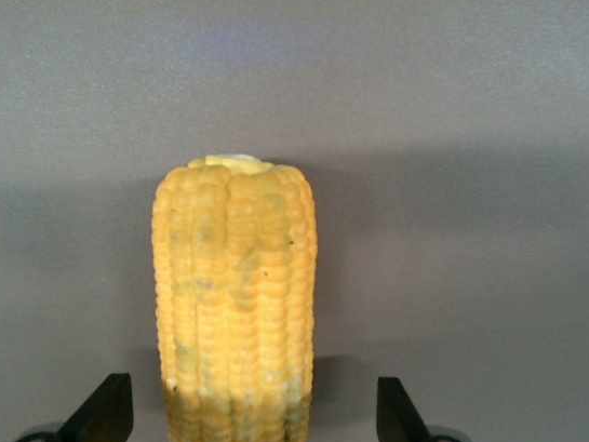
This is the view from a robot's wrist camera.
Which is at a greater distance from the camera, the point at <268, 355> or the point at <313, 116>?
point at <313, 116>

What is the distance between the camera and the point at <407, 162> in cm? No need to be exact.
15

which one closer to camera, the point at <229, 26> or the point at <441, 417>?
point at <229, 26>

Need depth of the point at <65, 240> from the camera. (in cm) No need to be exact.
15

